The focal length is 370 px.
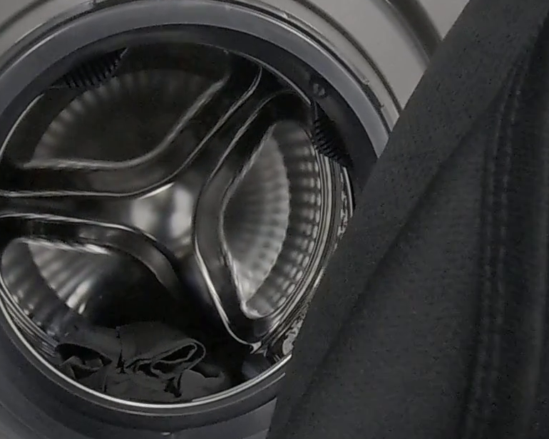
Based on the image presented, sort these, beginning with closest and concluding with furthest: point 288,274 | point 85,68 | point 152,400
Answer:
point 85,68 → point 152,400 → point 288,274

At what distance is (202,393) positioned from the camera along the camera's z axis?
0.333 meters

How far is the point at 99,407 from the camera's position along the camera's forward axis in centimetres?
27.4

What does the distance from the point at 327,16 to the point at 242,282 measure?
0.401 m

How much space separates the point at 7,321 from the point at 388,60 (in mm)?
332

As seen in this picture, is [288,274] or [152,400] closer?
[152,400]

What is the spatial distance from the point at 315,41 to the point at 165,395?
0.314 metres

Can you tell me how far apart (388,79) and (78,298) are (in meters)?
0.450

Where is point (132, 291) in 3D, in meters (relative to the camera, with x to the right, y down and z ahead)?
(-0.196, 0.090, 0.499)

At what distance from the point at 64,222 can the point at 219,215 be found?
0.663ft

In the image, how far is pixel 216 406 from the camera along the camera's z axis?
1.024 ft

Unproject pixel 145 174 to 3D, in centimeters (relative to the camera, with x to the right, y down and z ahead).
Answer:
(-16.3, -6.2, 48.7)

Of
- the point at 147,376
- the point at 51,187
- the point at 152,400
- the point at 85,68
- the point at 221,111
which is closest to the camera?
the point at 85,68

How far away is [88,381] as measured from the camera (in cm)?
31.2

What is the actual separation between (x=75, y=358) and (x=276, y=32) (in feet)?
1.100

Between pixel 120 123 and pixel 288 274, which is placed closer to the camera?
pixel 120 123

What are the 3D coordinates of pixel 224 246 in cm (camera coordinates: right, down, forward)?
(-6.9, 3.7, 52.8)

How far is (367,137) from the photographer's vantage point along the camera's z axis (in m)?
0.259

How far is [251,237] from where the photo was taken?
0.570 meters

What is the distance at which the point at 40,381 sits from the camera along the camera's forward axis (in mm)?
241

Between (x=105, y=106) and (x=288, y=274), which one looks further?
(x=288, y=274)

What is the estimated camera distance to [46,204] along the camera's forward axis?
1.489ft

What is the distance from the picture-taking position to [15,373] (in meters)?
0.215
